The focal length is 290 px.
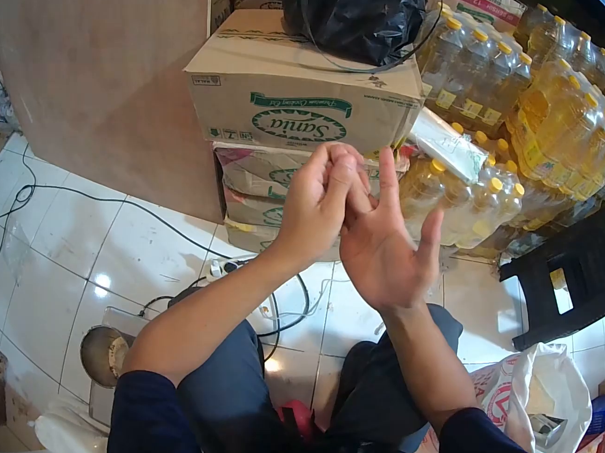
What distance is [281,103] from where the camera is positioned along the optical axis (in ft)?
1.334

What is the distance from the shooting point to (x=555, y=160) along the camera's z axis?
42.4 cm

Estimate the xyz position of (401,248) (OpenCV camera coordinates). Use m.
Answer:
(0.090, 0.021, 0.251)

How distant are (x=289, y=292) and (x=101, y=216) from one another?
2.370ft

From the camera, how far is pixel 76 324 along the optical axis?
2.338 feet

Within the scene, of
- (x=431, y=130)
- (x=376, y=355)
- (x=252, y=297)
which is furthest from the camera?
(x=431, y=130)

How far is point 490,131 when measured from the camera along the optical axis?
56.1cm

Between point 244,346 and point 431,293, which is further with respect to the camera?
point 431,293

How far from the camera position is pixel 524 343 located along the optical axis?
71.1 centimetres

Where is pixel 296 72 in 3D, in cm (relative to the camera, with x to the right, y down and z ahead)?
(-1.2, -21.9, 36.4)

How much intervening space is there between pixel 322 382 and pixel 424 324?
0.561 m

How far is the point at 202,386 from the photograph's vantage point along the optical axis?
12.81 inches

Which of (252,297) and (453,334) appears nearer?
(252,297)

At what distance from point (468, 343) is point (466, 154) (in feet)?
2.221

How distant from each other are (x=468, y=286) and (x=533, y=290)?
254 millimetres

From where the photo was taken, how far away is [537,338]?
26.10 inches

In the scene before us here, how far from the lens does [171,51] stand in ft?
1.462

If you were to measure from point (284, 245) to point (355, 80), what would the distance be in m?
0.264

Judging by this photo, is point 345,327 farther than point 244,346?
Yes

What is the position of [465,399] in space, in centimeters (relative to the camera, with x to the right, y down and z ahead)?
(21.1, 23.9, 28.5)

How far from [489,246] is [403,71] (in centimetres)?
81.9

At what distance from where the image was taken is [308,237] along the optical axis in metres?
0.252

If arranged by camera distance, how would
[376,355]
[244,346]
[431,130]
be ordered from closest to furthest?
[244,346] → [376,355] → [431,130]
